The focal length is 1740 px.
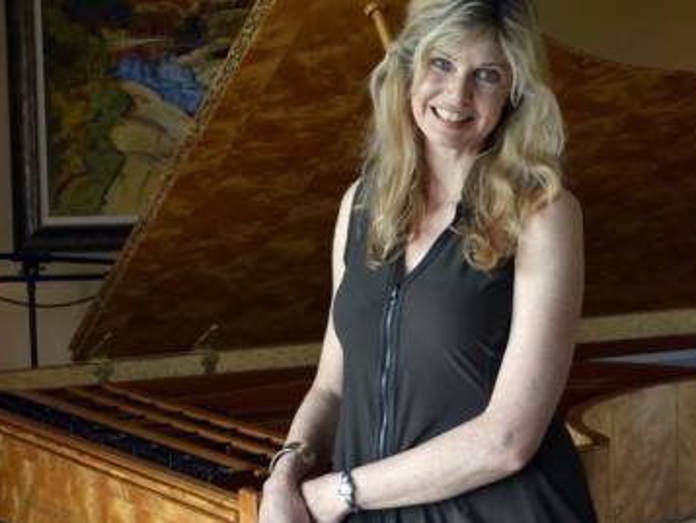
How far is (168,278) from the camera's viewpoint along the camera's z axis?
336 centimetres

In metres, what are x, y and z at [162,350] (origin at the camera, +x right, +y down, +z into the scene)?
(-0.39, 0.18, 3.62)

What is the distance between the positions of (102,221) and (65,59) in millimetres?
437

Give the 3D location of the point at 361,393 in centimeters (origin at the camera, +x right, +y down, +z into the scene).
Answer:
(2, 15, 201)

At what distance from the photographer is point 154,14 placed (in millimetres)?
4623

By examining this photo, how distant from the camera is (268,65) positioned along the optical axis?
2.86 meters

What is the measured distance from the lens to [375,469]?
6.41 feet

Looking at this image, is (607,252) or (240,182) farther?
(607,252)

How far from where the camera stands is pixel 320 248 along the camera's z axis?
351 centimetres

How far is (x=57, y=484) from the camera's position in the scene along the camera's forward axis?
2.80m

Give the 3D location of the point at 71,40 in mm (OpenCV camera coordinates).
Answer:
(-722, -577, 4570)

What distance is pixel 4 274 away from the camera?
4548 millimetres

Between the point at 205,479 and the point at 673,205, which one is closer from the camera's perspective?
the point at 205,479

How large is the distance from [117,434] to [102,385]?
1.92ft

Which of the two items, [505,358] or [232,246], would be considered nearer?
[505,358]

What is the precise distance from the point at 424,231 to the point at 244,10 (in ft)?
9.08

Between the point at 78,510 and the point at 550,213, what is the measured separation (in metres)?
1.13

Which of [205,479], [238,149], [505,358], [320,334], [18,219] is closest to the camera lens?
[505,358]

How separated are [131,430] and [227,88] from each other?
1.92ft

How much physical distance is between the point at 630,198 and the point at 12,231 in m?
1.67

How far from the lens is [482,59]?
194 centimetres

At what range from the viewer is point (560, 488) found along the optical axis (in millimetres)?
1977

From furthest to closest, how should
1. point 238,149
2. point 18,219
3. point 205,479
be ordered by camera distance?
point 18,219 → point 238,149 → point 205,479
